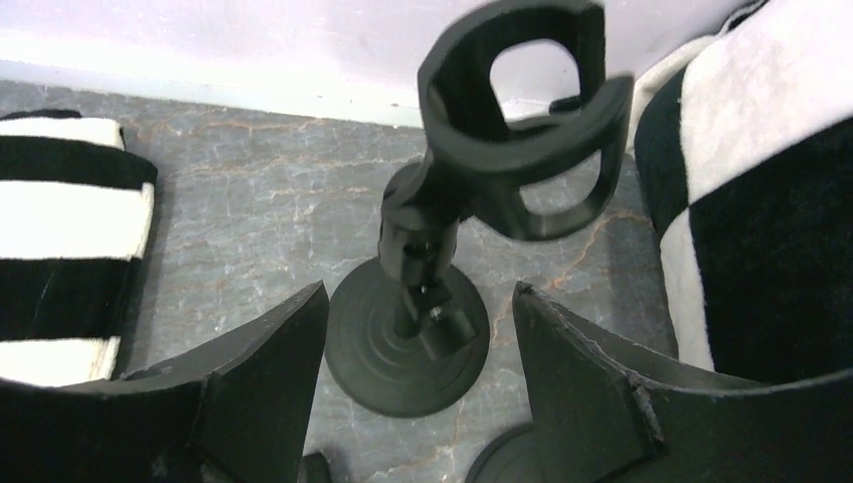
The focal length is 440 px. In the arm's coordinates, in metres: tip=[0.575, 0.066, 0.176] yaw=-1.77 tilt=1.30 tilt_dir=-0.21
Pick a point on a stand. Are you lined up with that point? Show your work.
Stand: at (406, 339)
Going straight down, the gripper lands at: (419, 291)
Gap right in the picture ≈ 0.000 m
Gap up in the picture ≈ 0.010 m (as if seen from straight overhead; perspective puts the point's pixel below the landing spot)
Picture right, in the arm's axes = (cos(yaw), sin(yaw)) = (cos(-1.77), sin(-1.77)) = (-0.198, -0.980)
Picture up, in the arm's axes = (-sin(yaw), cos(yaw)) = (0.980, -0.198)
Move = gap right × picture right + gap up × picture up = 0.000 × (-0.198, -0.980) + 0.010 × (0.980, -0.198) = (0.010, -0.002) m
Goal = tip + move = (0.575, 0.066) + (0.010, -0.002) = (0.585, 0.064) m
Distance to move = √(0.010² + (-0.002)²) = 0.010 m
Lined up (within 0.02 m)? 0.010 < 0.02, so yes
